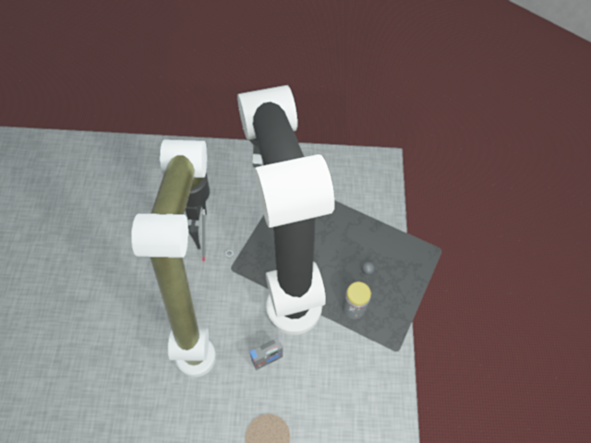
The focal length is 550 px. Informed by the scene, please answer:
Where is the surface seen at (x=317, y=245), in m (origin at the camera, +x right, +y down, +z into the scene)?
(0.059, 0.064, 1.494)

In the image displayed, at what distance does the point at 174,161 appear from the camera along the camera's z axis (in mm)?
1038

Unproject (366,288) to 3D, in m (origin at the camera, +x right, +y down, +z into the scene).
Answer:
(0.169, 0.160, 1.315)

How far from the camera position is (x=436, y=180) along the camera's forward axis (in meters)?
2.675

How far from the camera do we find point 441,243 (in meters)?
2.516

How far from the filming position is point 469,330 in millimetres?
2323

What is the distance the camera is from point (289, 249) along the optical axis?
3.487 feet

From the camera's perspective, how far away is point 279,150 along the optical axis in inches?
40.13

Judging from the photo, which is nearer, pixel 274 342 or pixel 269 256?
pixel 274 342

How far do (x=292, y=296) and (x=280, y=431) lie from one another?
0.317 m

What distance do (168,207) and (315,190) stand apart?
0.251 meters

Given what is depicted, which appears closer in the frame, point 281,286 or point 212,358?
point 281,286

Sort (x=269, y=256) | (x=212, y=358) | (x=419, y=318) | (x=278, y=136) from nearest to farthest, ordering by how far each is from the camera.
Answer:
(x=278, y=136) < (x=212, y=358) < (x=269, y=256) < (x=419, y=318)

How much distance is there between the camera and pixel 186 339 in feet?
3.815

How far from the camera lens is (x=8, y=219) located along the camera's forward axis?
151.0 cm

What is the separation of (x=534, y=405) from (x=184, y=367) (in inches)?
61.40

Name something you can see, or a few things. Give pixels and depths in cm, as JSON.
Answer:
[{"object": "box", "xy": [267, 353], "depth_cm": 126.5}, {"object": "jar", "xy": [355, 300], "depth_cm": 130.1}]

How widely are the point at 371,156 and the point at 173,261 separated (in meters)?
0.848
